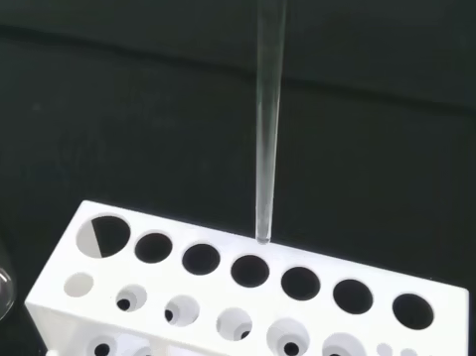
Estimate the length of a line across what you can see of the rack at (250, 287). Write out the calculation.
Physical size ≈ 21.2 cm
Opposite edges: (38, 278), (421, 278)
Size in the image = 421 - 38 = 383 px
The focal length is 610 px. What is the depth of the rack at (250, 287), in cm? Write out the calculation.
Distance = focal length * physical size / size in the image = 610 * 21.2 / 383 = 33.8 cm
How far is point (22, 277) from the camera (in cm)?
43.7
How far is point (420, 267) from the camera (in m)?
0.442
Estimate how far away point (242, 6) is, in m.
0.675
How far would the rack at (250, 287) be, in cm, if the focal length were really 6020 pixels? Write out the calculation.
Distance = focal length * physical size / size in the image = 6020 * 21.2 / 383 = 333.2 cm
